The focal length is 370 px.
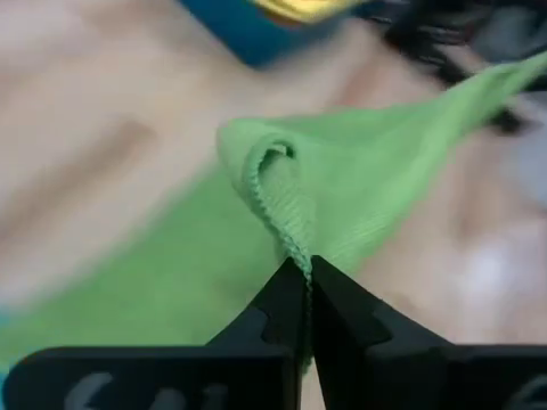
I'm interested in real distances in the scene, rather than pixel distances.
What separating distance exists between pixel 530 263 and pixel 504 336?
143mm

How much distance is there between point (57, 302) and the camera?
229mm

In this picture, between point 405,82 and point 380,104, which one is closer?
point 380,104

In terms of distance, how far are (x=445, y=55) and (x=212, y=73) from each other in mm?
435

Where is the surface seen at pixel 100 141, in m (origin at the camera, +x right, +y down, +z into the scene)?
(-0.142, -0.052, 0.301)

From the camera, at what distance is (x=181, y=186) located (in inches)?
12.37

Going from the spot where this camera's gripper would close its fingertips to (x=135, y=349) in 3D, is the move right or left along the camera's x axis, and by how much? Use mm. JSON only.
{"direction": "left", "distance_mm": 22}

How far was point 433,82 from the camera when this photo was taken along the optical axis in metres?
0.633

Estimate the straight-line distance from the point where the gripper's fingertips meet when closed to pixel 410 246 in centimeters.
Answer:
32.8

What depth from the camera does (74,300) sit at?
0.767ft

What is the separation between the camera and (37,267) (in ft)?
0.773

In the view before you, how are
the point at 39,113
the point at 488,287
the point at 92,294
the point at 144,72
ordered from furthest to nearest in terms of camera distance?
the point at 488,287
the point at 144,72
the point at 39,113
the point at 92,294

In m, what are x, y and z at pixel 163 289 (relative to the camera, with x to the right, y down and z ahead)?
(-0.079, 0.061, 0.262)

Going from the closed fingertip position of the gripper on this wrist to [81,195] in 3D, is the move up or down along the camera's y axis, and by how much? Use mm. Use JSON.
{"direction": "up", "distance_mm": 27}

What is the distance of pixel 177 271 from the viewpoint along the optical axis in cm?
27.3

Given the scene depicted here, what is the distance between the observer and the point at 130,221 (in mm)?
279

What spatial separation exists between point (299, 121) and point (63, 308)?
29.9cm

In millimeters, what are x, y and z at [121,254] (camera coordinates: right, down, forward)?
(-109, 35, 261)

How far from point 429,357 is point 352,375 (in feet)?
0.091

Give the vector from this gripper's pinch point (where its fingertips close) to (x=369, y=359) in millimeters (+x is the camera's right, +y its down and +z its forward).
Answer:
(6, 3, -54)

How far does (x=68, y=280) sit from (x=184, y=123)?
17.6 centimetres

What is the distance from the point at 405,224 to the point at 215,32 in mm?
312

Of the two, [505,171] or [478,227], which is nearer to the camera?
[478,227]

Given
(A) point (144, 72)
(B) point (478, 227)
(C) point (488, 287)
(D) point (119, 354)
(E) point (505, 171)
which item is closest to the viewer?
(D) point (119, 354)

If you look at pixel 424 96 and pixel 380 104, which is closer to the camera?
pixel 380 104

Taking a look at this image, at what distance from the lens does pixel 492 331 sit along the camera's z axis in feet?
1.292

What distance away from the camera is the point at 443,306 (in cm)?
38.1
